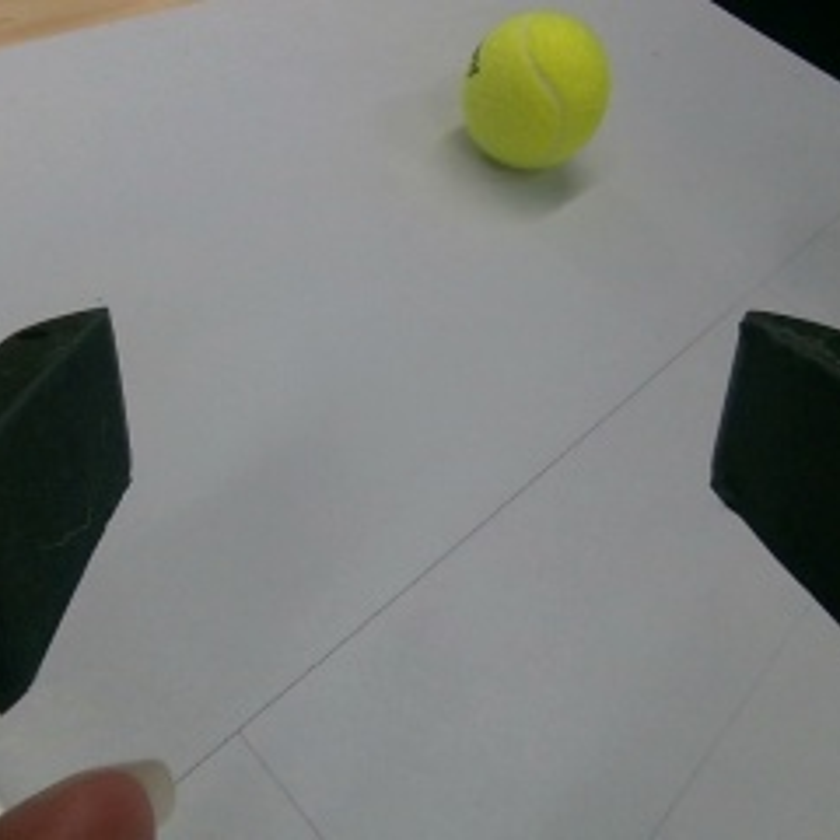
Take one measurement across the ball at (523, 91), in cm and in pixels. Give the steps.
Actual size ~ 6.4 cm
Edges: (463, 91), (610, 91)
Size in pixels = 610 - 463 = 147 px
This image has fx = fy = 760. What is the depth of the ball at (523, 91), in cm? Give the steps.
Distance from the camera = focal length * actual size / size in pixels = 760 * 6.4 / 147 = 33.1 cm
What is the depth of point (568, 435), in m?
0.28
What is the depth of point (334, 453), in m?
0.25
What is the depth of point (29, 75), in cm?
33.2
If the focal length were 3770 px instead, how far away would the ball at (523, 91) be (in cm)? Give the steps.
Distance from the camera = focal length * actual size / size in pixels = 3770 * 6.4 / 147 = 164.1 cm
